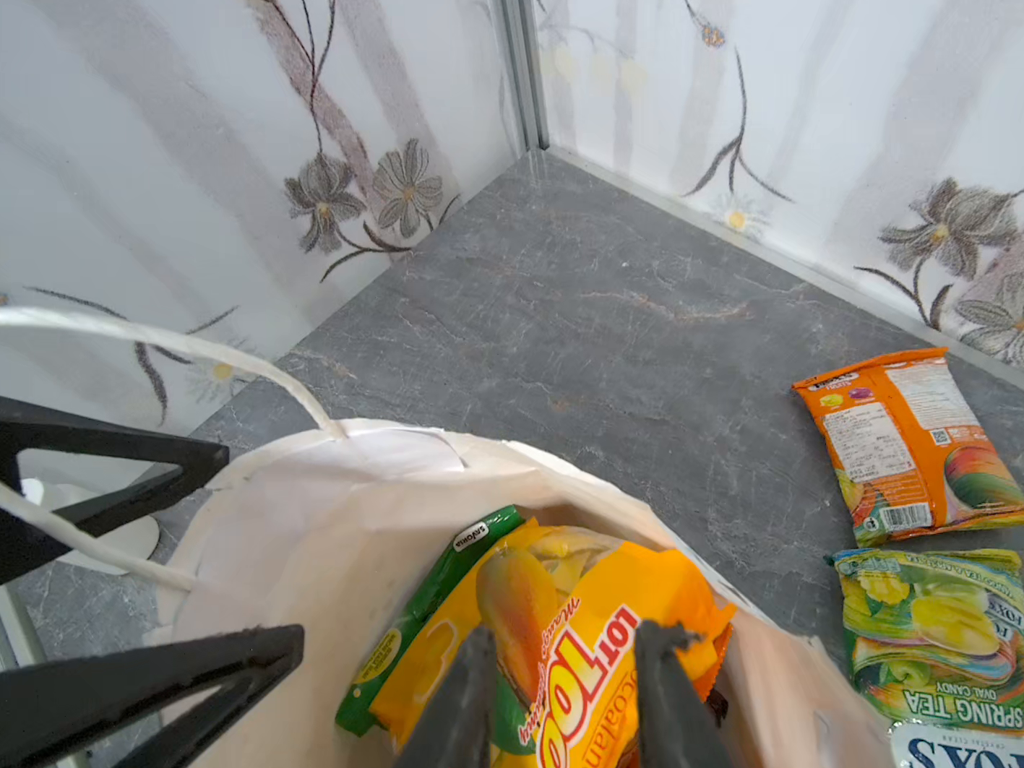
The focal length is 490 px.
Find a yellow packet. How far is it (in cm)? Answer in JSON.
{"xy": [564, 588], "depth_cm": 22.3}
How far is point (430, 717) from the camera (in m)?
0.070
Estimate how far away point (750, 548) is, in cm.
39.7
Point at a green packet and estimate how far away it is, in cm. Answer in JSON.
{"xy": [496, 525], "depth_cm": 29.8}
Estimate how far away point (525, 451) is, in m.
0.212
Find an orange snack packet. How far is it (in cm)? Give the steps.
Pixel: (926, 477)
Opposite edges: (840, 484), (980, 426)
Apparent span = √((980 - 840)² + (484 - 426)²) = 152 px
Physical span ≈ 11.9 cm
Depth = focal length × physical span / apparent span = 490 × 11.9 / 152 = 38.4 cm
